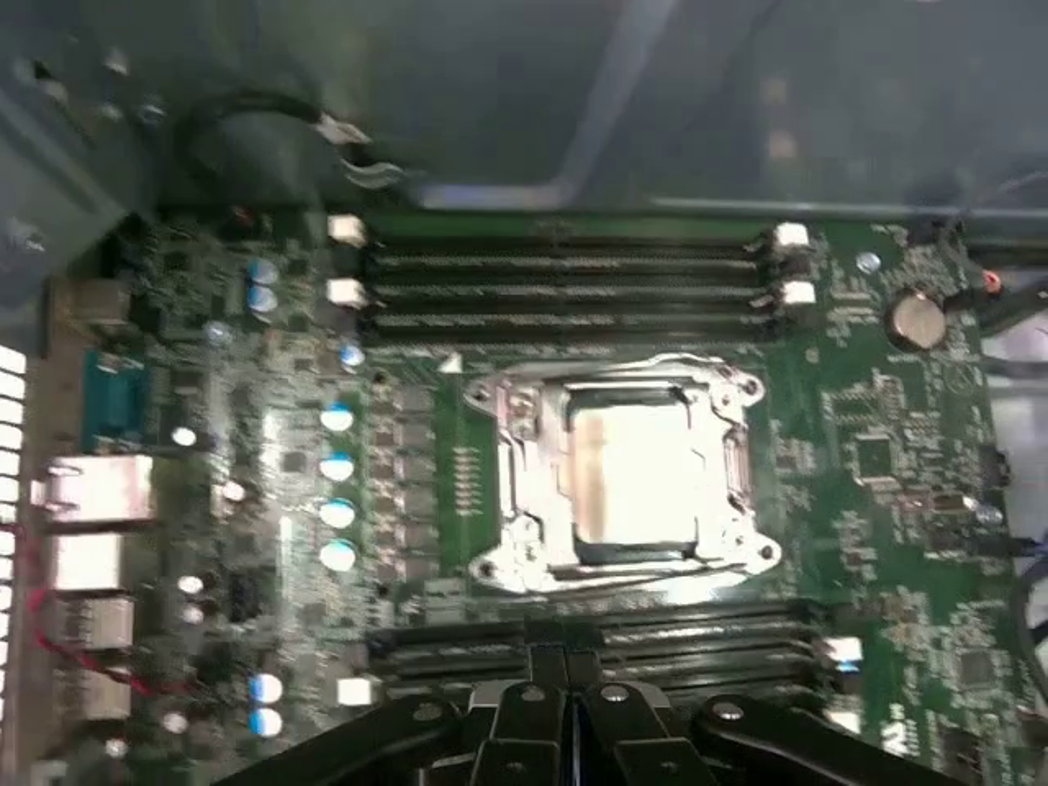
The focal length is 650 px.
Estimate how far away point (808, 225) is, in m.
0.243
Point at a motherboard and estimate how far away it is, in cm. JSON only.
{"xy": [372, 434], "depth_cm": 20.8}
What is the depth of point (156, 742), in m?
0.186
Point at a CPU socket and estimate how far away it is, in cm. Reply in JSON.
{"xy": [624, 457], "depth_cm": 21.1}
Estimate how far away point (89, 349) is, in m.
0.189
